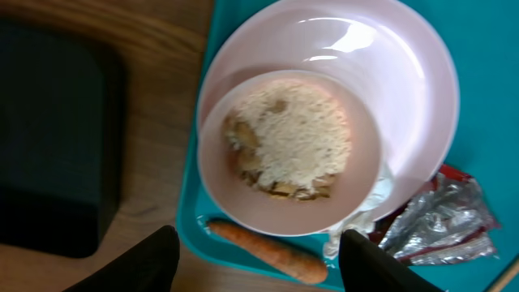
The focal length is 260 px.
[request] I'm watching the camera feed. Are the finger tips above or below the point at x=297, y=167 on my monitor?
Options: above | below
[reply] below
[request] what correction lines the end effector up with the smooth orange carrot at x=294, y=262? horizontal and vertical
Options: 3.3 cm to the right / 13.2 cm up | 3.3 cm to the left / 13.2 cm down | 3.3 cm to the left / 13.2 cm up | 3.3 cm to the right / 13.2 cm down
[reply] 3.3 cm to the right / 13.2 cm down
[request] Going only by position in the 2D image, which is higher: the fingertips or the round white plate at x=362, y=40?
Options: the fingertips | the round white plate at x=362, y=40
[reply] the round white plate at x=362, y=40
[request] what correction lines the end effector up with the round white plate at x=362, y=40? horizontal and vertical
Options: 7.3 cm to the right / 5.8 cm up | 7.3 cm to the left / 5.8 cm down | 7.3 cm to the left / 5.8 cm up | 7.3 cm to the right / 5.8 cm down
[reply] 7.3 cm to the right / 5.8 cm up
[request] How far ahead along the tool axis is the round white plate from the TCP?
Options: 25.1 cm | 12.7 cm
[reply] 12.7 cm
